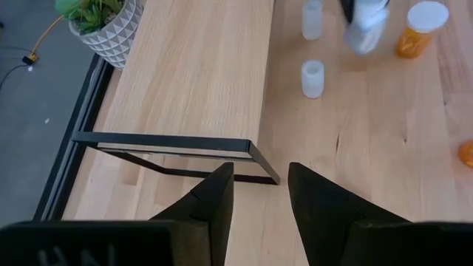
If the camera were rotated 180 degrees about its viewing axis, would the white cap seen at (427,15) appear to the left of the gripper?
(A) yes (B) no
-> A
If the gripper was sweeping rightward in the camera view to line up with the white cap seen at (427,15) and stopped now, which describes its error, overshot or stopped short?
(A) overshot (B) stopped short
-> B
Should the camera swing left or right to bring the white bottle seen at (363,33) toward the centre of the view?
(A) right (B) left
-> A
